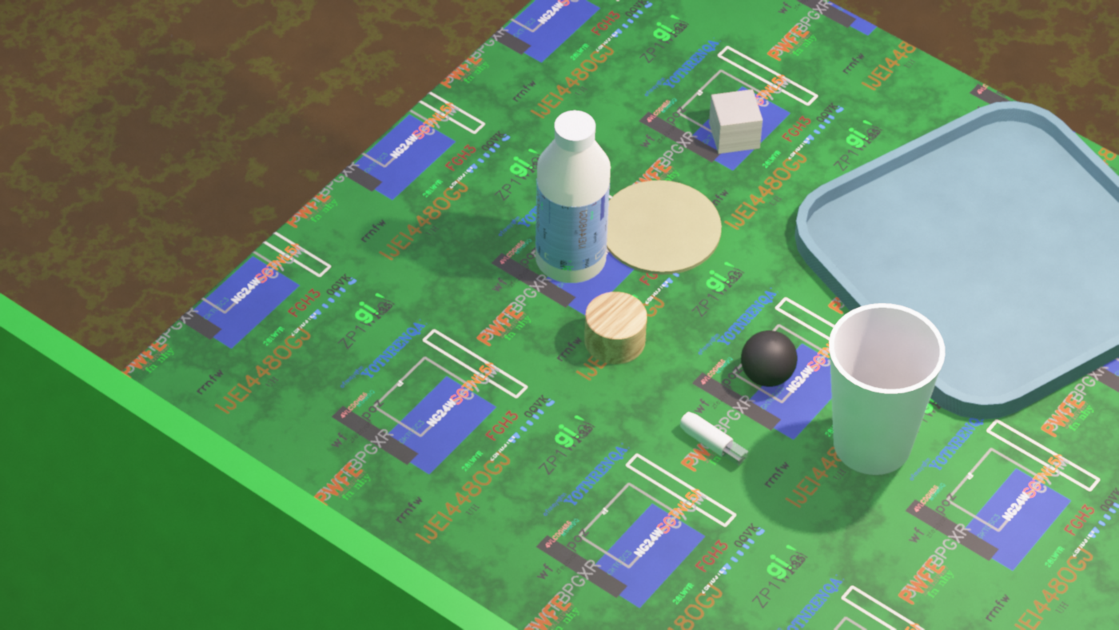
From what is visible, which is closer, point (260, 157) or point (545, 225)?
point (545, 225)

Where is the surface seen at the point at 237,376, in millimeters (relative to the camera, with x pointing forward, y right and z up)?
(2464, -243, -46)

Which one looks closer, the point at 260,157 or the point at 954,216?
the point at 954,216

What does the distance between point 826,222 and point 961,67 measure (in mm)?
1342

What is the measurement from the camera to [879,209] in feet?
8.465

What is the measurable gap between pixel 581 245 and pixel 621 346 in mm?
89

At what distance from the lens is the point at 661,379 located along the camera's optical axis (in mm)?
2470

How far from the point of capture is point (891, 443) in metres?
2.380

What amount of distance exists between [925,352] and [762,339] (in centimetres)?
13.3

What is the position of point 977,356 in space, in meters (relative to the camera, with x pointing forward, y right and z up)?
(2.486, 0.318, -0.032)

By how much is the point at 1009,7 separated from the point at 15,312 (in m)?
2.068

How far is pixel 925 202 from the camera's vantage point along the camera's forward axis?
2.586 meters

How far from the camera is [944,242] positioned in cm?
255.9

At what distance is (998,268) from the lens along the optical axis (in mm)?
2544

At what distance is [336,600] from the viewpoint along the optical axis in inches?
80.24

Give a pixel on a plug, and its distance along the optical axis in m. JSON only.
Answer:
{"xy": [713, 438], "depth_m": 2.417}

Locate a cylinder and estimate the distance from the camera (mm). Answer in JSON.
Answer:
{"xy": [615, 328], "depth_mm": 2461}

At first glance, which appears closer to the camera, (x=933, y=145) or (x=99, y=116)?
(x=933, y=145)

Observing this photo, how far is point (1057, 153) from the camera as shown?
262.3 centimetres
